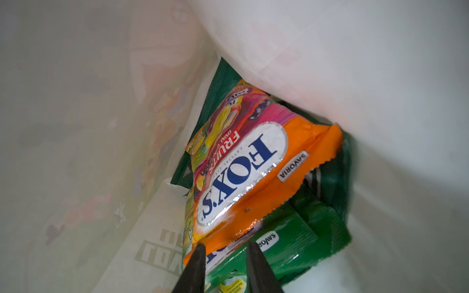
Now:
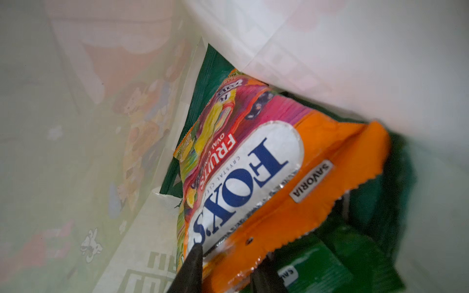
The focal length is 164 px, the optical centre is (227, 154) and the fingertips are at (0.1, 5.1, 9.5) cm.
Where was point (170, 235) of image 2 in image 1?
[178, 217]
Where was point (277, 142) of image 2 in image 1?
[270, 137]
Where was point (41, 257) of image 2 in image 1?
[90, 215]
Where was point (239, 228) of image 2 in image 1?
[239, 200]
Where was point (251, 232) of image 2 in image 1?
[248, 204]
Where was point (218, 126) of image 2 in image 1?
[227, 124]
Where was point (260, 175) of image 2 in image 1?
[256, 161]
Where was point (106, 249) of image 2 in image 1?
[128, 221]
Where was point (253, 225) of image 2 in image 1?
[249, 199]
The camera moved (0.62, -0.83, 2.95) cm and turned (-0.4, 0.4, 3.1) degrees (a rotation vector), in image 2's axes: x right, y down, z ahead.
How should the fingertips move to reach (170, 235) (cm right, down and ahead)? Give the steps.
Same point in image 1: (178, 217)
Lens distortion: small, but non-square pixels can throw off triangulation
Depth ≈ 21.6 cm
Right of the camera ≈ -7.5 cm
Down from the camera ≈ 9.8 cm
From the fingertips = (right, down, depth) − fingertips = (-7.5, 9.8, 21.6) − (0.1, 5.1, 9.5) = (-7.6, 4.7, 12.1) cm
Would closing now pinch that exact spot? no
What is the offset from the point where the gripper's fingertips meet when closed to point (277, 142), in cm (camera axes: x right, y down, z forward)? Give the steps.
Same point in image 1: (270, 137)
Lens distortion: small, but non-square pixels can throw off triangulation
Depth ≈ 8.0 cm
Right of the camera = (x − centre x) × depth ÷ focal length = (277 − 227) × 8.0 ÷ 164 = 2.4 cm
Down from the camera = (y − centre y) × depth ÷ focal length = (142 − 154) × 8.0 ÷ 164 = -0.6 cm
From the fingertips = (right, down, depth) − fingertips = (2.4, -0.6, 8.0) − (0.1, 5.1, 9.5) = (2.3, -5.7, -1.5) cm
Would closing now pinch that exact spot? no
